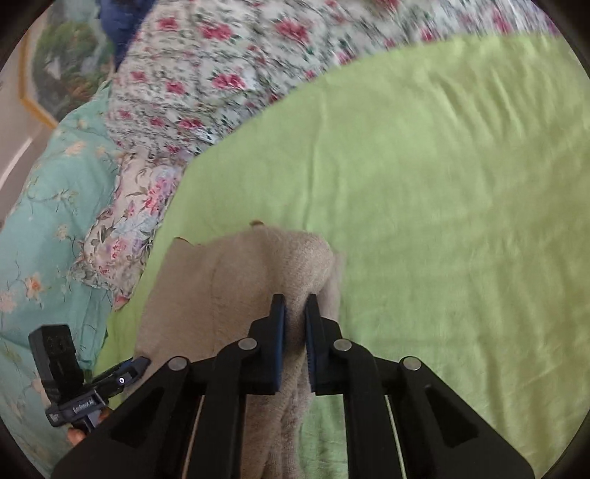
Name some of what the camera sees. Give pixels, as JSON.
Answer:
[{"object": "turquoise floral cover", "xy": [48, 221]}]

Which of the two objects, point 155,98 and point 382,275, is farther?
point 155,98

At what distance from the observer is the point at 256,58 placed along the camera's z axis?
274 mm

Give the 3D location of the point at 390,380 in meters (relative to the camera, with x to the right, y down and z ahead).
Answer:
(0.034, 0.047, 0.062)

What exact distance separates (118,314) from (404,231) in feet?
2.130

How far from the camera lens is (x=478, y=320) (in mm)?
89

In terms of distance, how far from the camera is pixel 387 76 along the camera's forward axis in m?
0.202

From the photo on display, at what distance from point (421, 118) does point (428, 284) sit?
151mm

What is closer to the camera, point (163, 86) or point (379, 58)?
point (379, 58)

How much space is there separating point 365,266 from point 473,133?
149 millimetres

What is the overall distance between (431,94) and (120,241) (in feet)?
2.162

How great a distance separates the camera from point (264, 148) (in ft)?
0.961

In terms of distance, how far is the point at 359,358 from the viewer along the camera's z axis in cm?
6.9

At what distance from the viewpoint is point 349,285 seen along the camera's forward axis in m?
0.149

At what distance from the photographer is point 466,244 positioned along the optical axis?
4.40 inches

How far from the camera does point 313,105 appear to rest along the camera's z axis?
26.1cm

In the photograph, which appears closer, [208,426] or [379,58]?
[208,426]

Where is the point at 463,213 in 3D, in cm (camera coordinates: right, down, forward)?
(11.4, -2.0, 12.0)
